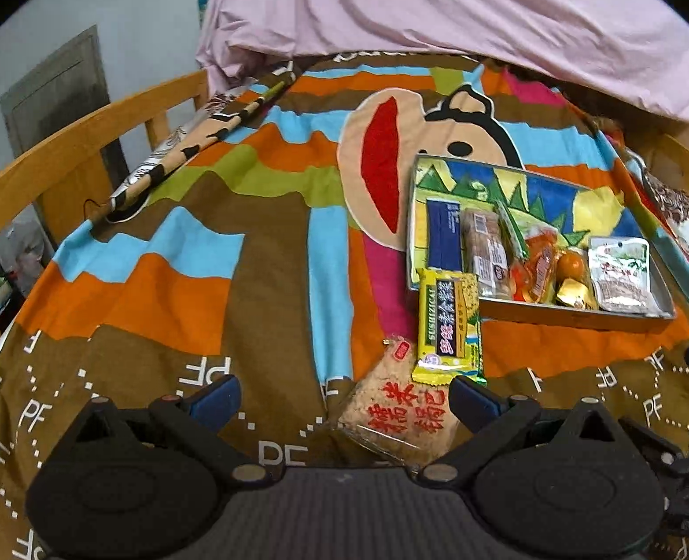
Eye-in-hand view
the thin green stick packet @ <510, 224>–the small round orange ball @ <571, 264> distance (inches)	3.4
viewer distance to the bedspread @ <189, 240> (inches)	10.2
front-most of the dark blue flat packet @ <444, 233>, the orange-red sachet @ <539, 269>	orange-red sachet
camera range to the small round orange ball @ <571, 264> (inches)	11.8
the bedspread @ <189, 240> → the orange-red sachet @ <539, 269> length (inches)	13.7
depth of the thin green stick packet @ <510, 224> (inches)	13.6
